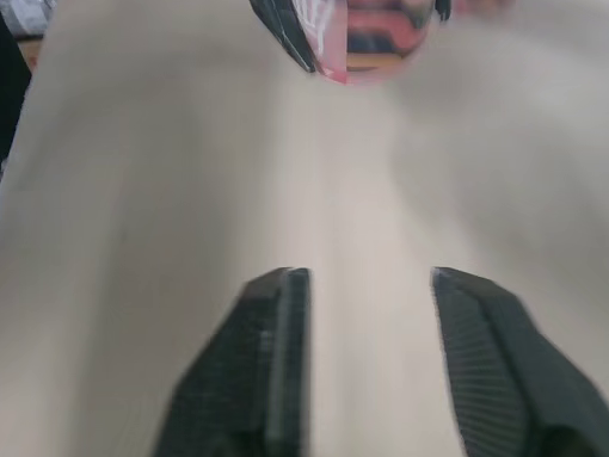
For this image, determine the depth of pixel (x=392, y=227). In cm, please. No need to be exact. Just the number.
25
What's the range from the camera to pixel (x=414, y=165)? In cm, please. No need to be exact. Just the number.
27
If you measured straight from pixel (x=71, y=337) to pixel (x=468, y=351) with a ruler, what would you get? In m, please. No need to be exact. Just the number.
0.21
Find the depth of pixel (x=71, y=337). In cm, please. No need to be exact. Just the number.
23
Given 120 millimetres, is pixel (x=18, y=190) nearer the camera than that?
no
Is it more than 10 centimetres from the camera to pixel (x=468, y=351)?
no
